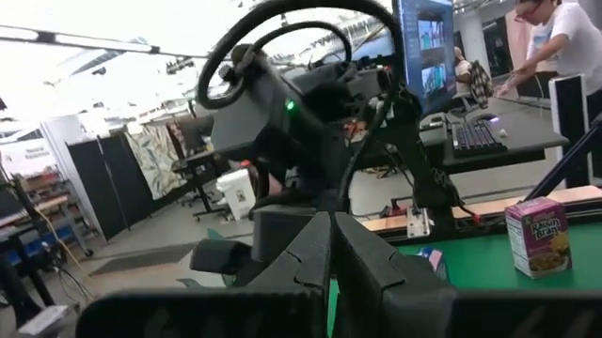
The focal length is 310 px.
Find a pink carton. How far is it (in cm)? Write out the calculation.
Position in the image: (536, 217)
Edge pixels: (532, 200), (547, 274)
Apparent size = sqrt((547 - 532)^2 + (274 - 200)^2) = 76 px
Actual size: about 12.9 cm
Depth = focal length * actual size / apparent size = 310 * 12.9 / 76 = 52.6 cm
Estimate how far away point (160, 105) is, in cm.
518.6
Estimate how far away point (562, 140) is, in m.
0.94
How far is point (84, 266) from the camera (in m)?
4.13
